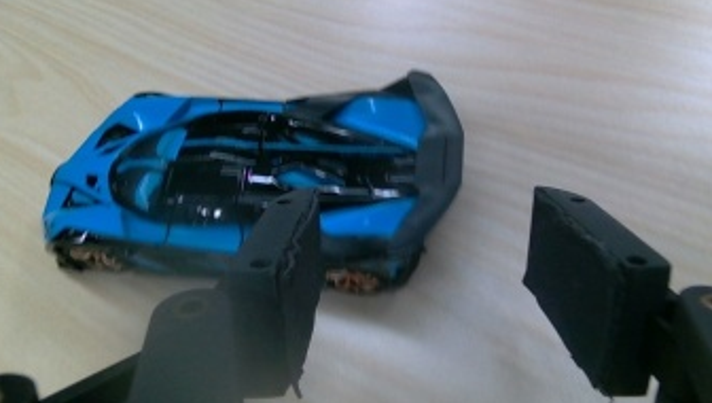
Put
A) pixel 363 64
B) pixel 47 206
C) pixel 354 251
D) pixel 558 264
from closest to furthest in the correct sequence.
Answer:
pixel 558 264, pixel 354 251, pixel 47 206, pixel 363 64

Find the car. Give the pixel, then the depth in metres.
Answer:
[255, 185], 0.155 metres

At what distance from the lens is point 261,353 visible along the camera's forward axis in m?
0.074

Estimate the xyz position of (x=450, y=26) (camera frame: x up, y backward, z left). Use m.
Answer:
(0.081, -0.209, -0.044)

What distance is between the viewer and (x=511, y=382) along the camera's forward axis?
0.128 meters

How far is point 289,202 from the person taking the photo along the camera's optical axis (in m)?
0.096

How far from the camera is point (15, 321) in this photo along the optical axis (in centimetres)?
16.7

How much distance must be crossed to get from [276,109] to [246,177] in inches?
1.04

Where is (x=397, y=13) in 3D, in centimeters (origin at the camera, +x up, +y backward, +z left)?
(9.1, -22.0, -2.0)

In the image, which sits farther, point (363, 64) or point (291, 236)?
point (363, 64)

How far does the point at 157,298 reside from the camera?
16.2 cm

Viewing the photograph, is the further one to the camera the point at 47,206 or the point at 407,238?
the point at 47,206

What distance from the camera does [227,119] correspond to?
0.166 m

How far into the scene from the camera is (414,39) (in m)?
0.208

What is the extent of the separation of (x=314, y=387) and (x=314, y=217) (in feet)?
0.221

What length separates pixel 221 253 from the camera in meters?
0.141

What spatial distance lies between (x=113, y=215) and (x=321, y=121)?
7.6 centimetres

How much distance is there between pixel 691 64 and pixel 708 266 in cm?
8.8
